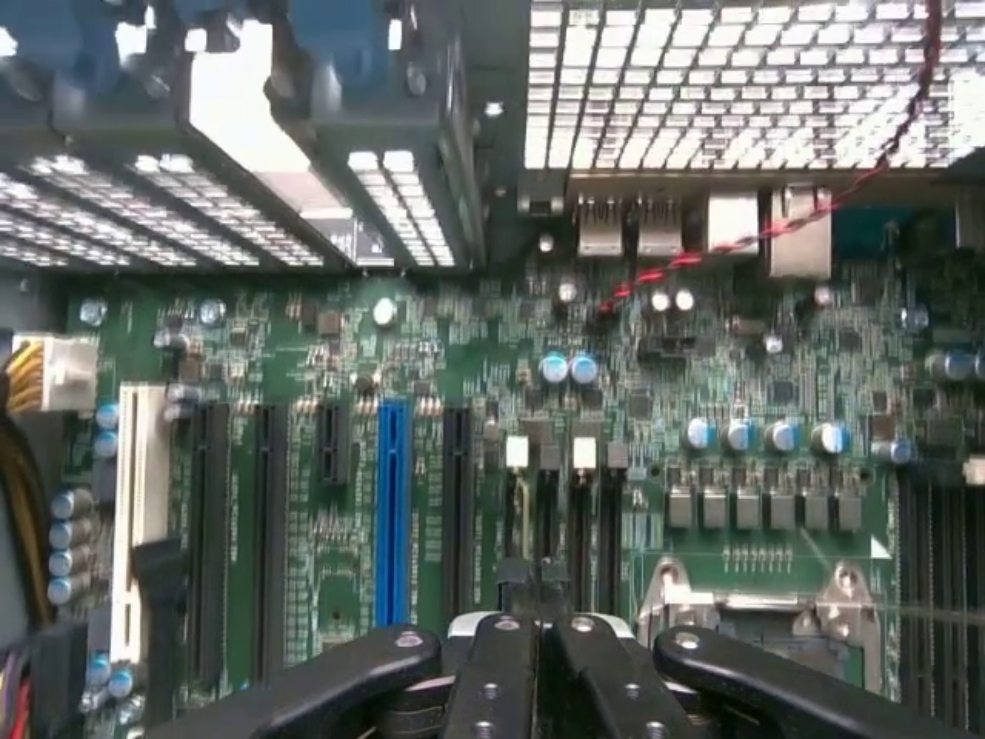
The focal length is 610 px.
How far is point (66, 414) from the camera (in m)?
0.203
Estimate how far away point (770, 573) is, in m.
0.191
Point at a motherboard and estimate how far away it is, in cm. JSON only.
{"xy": [696, 439], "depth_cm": 18.7}
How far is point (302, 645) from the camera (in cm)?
19.7
